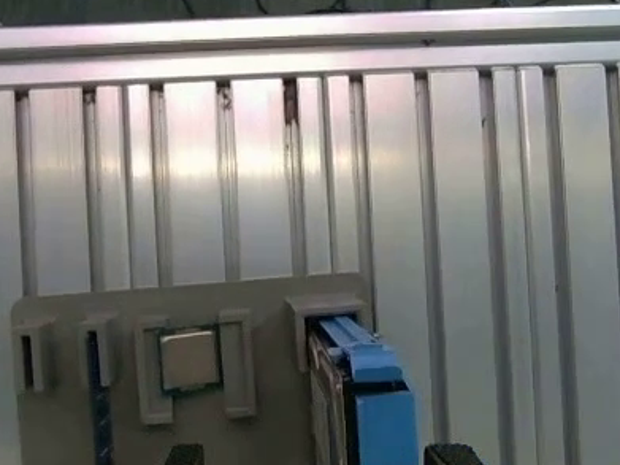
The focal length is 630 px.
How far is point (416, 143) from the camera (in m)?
0.381
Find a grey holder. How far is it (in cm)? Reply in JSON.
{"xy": [65, 457], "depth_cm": 35.8}
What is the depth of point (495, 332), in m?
0.383
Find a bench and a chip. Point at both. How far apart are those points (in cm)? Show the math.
Bench: pixel (565, 315), depth ≈ 38.5 cm
Chip: pixel (192, 357), depth ≈ 35.5 cm
Offset across the image ≈ 22.6 cm
Depth offset = 38.5 - 35.5 = 3.0 cm
Straight-line distance = sqrt(offset across the image^2 + depth offset^2) = sqrt(22.6^2 + 3.0^2) = 22.8 cm
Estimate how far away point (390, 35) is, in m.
0.382
